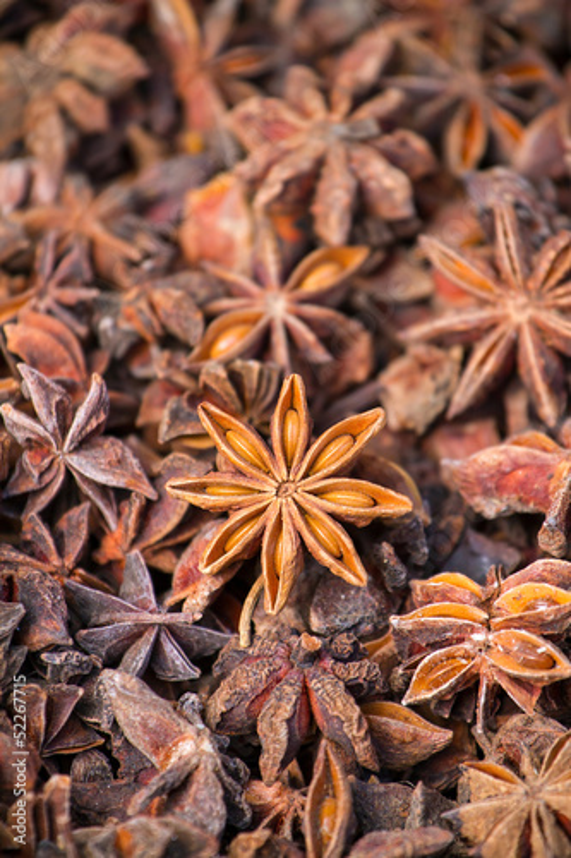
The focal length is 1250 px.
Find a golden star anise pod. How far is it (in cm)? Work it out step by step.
Pixel: (288, 493)
Edges: (167, 488), (410, 501)
Size in pixels = √((410 - 167)² + (501 - 488)²) = 243 px
Physical size ≈ 2.9 cm
Depth = focal length · physical size / size in pixels = 1250 · 2.9 / 243 = 14.9 cm
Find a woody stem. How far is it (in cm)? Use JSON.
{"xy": [249, 611], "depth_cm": 14.8}
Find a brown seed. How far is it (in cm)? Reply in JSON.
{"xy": [290, 435], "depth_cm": 15.4}
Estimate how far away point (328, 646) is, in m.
0.15
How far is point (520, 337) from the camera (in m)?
0.17
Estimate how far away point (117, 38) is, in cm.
19.3
